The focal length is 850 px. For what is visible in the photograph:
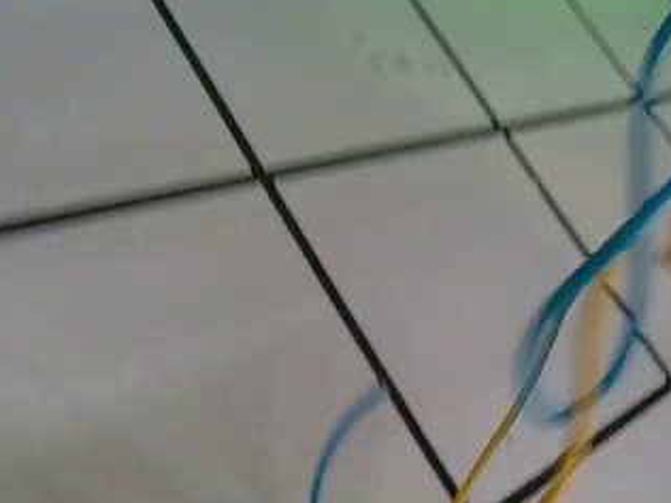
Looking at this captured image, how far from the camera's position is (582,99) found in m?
0.319

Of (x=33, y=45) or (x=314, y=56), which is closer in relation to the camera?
(x=33, y=45)

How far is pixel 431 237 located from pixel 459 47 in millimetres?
91

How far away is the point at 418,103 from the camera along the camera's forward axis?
26.6cm

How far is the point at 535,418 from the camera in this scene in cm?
21.6

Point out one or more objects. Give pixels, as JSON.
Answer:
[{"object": "cables", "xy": [588, 378]}]

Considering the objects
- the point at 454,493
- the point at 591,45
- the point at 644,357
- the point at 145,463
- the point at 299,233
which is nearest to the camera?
the point at 145,463

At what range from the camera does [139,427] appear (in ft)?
0.543

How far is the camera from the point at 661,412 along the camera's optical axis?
0.793 ft

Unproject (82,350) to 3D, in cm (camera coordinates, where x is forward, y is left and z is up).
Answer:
(16.9, 4.9, -1.9)

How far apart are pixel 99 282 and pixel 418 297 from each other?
0.081 meters

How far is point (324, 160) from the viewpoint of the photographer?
231 mm

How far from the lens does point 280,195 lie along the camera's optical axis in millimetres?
216

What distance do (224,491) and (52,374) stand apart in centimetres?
3.9

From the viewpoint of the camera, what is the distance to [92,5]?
8.69 inches

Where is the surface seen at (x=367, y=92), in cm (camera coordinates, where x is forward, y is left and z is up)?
(25.5, -1.0, 4.7)

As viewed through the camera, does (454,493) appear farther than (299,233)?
No
